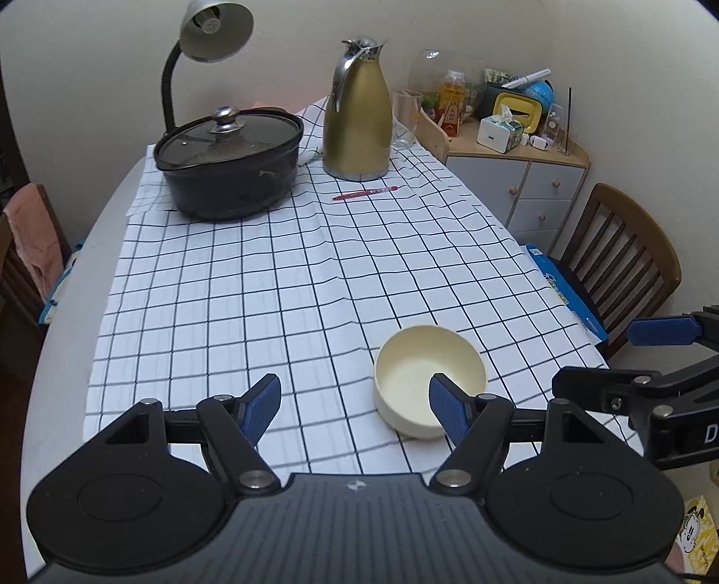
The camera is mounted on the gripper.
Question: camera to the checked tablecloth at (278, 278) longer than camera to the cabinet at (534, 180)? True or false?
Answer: False

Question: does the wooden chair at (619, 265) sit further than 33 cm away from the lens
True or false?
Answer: True

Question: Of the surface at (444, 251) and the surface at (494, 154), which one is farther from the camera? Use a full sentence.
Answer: Of the surface at (494, 154) and the surface at (444, 251), the one farther from the camera is the surface at (494, 154).

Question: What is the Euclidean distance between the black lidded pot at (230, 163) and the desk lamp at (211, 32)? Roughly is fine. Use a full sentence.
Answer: A straight line from the black lidded pot at (230, 163) to the desk lamp at (211, 32) would be 30 cm long.

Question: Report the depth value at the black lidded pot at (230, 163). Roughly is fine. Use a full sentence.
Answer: In camera coordinates, the black lidded pot at (230, 163) has a depth of 42 cm.

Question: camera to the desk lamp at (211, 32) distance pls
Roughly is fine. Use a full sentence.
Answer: The camera sees the desk lamp at (211, 32) at a depth of 42 cm.

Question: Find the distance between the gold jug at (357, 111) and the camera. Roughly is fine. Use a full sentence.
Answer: Along the camera's viewing axis, the gold jug at (357, 111) is 53 cm out.

